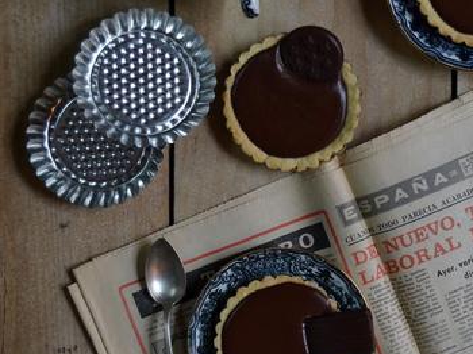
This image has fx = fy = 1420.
* **the chocolate tart @ (292, 100) span across:** 8.5 cm
* **required jaw opening for the perforated metal tart mold @ (145, 77):** 8.7 cm
* **viewer distance to the chocolate bar piece @ (339, 334):** 87.4 cm
